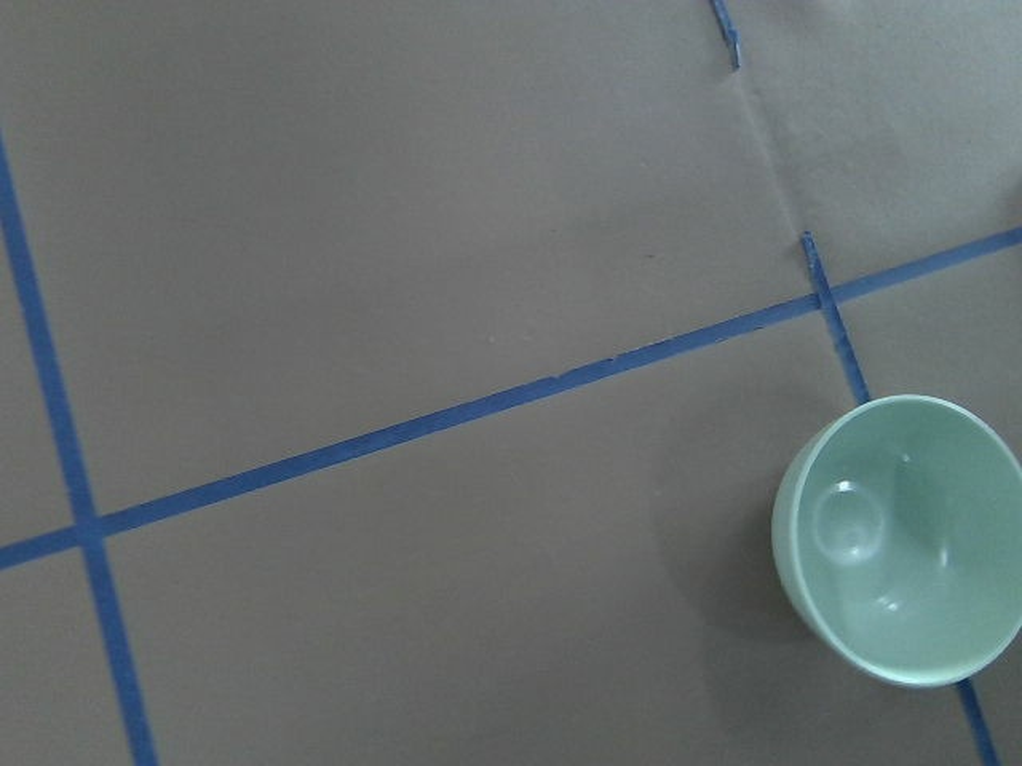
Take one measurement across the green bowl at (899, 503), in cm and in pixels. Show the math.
Actual size ≈ 13.6 cm
Opposite edges: (897, 396), (897, 683)
Size in the image = 683 − 396 = 287 px
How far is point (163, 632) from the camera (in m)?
0.344
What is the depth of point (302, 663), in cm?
35.2
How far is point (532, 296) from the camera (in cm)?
39.9
